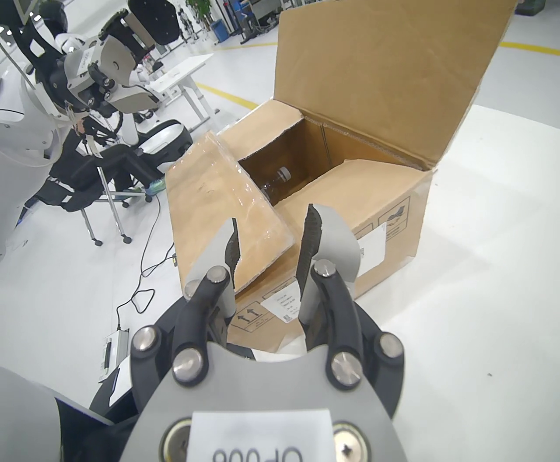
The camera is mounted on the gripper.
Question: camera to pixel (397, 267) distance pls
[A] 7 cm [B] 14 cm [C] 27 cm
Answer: [C]

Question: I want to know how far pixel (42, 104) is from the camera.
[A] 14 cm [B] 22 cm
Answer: [B]

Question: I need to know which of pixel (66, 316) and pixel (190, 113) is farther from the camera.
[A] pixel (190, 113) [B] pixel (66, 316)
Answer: [A]

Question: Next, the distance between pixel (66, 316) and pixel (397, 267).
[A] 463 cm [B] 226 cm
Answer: [B]

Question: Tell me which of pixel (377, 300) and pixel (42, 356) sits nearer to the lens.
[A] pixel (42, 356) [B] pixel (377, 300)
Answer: [B]

